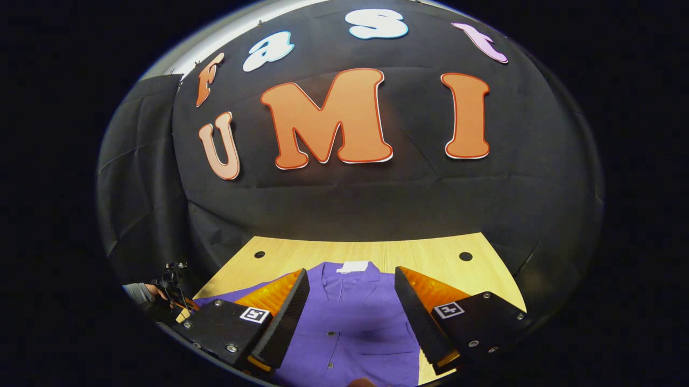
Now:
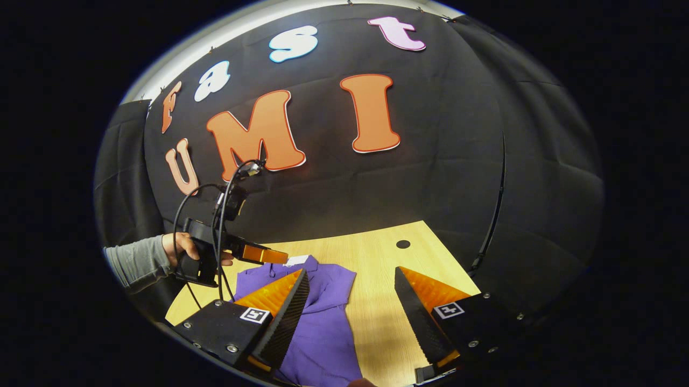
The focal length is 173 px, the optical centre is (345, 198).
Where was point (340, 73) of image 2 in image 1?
[440, 66]
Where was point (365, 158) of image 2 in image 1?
[453, 164]
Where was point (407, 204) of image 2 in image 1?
[475, 216]
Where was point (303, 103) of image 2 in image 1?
[396, 89]
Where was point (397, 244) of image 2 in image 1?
[460, 256]
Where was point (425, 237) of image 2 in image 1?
[485, 251]
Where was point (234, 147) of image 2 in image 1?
[299, 127]
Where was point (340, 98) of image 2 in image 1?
[439, 93]
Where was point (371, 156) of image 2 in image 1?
[459, 162]
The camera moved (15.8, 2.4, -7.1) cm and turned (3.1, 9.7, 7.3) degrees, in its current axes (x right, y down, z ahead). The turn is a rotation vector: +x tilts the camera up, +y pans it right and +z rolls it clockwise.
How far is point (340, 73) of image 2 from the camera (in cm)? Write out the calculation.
In image 1: (440, 66)
Lens distortion: too large to triangulate
Depth by eye ≈ 38.4 cm
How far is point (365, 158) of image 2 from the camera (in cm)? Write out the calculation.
In image 1: (453, 164)
Lens distortion: too large to triangulate
Depth by eye ≈ 54.1 cm
